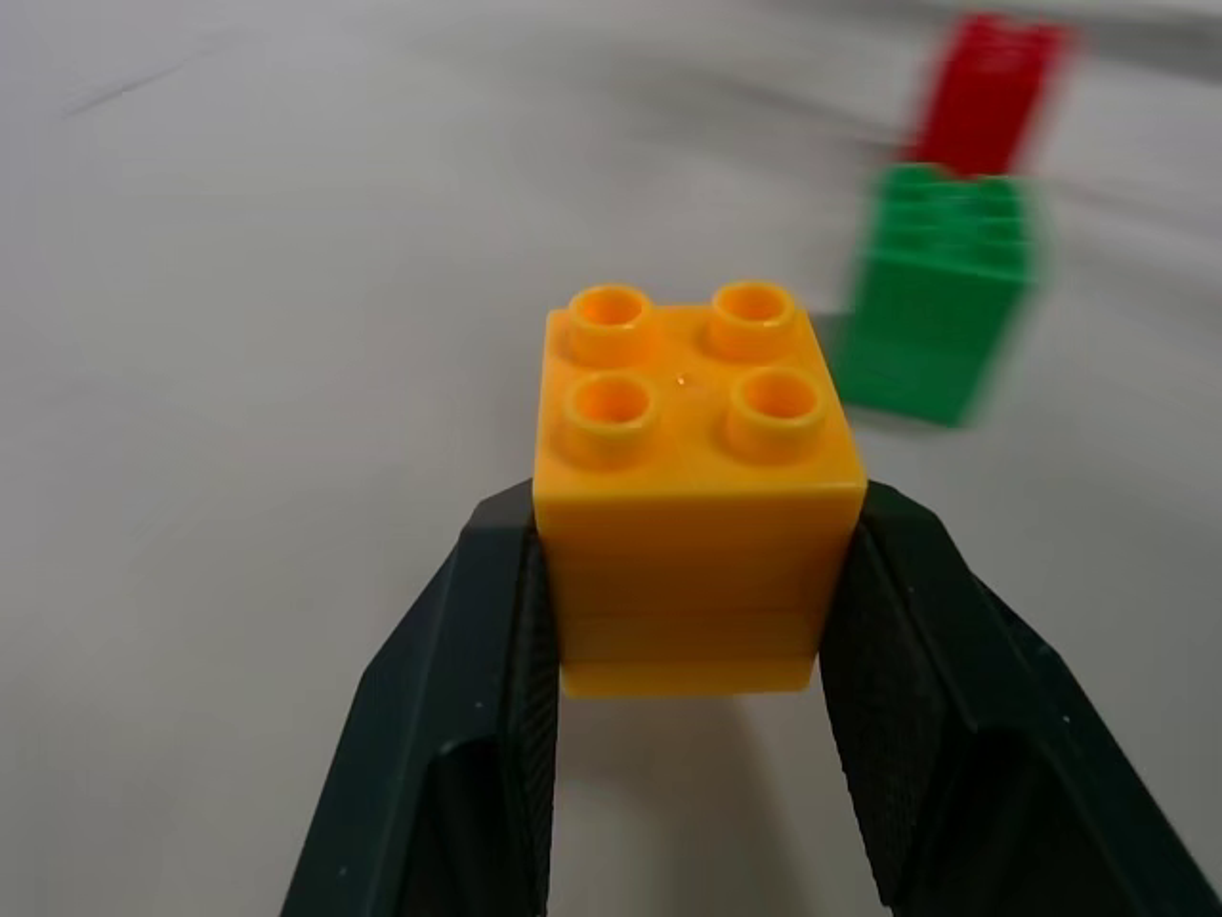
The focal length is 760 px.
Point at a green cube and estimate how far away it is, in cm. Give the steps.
Location: (944, 276)
Opposite edges: (904, 413), (971, 182)
Span in the image = √((971 - 904)² + (413 - 182)²) = 241 px
Actual span ≈ 4.7 cm
Depth = focal length · actual span / span in the image = 760 · 4.7 / 241 = 14.8 cm
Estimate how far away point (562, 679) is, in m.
0.09
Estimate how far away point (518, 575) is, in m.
0.07
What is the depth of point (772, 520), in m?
0.07
